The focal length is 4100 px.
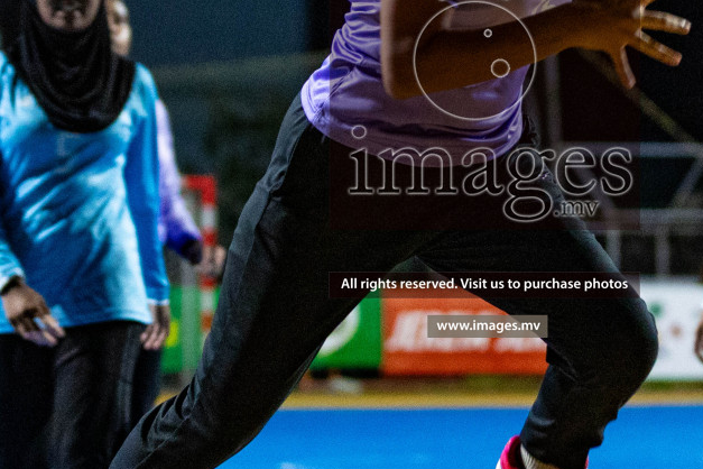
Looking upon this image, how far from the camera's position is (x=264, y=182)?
24.7ft

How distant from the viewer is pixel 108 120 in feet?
39.2

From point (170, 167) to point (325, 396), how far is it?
25.2m

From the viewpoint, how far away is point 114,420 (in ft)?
37.9

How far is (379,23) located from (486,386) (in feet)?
120

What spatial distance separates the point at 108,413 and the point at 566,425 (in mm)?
3660

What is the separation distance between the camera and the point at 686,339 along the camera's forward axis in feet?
132

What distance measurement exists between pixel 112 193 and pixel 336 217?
4790 mm

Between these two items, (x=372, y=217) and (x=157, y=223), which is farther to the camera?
(x=157, y=223)

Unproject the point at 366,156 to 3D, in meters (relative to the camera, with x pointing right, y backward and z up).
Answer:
(0.03, -7.25, 0.14)

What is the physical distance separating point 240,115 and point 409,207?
46.9m

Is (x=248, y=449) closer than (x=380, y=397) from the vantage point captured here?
Yes

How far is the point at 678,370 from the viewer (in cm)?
4073

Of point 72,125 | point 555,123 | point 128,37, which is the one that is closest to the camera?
point 72,125

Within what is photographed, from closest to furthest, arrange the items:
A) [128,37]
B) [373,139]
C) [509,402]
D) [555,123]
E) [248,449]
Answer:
1. [373,139]
2. [128,37]
3. [248,449]
4. [509,402]
5. [555,123]

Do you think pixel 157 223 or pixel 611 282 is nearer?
pixel 611 282

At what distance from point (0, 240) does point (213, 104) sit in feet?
141

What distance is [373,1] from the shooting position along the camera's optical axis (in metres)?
7.25

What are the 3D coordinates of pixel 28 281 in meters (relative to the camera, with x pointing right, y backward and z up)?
(-0.92, -11.67, -0.13)

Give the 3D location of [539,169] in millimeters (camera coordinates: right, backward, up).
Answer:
(344, -7469, 118)

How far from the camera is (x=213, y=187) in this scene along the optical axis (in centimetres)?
3852

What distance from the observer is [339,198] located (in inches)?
285

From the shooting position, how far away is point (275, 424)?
3188 cm
